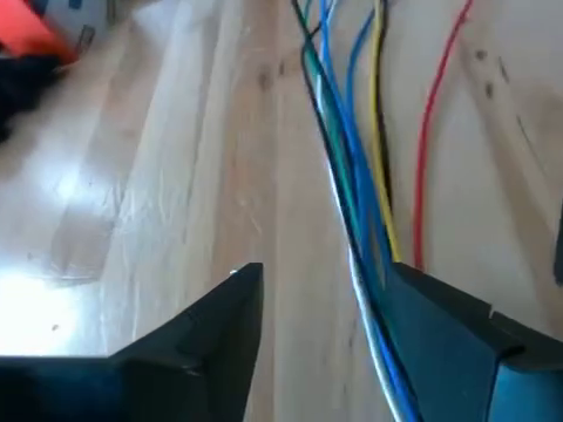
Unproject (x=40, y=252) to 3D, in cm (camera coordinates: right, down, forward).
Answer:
(-12.8, 2.2, 20.3)

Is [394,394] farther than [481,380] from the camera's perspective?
Yes

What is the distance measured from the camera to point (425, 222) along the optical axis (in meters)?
0.126

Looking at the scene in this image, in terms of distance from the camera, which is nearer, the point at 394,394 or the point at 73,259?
the point at 394,394

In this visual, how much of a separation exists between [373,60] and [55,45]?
0.929ft

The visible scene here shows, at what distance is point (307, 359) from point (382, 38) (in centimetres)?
15.4

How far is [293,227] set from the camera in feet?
0.480

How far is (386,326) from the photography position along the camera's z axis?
11.4cm

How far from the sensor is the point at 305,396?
11.2 centimetres

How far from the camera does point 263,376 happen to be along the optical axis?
0.120 m

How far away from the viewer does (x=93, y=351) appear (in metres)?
0.153

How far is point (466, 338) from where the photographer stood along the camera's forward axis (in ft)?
0.215

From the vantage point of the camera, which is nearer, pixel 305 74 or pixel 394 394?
pixel 394 394

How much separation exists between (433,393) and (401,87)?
0.127 meters

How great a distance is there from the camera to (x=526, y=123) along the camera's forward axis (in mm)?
131

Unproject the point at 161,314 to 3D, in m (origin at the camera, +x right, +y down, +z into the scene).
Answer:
(-0.047, 0.041, 0.149)

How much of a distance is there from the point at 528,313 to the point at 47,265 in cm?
20.8
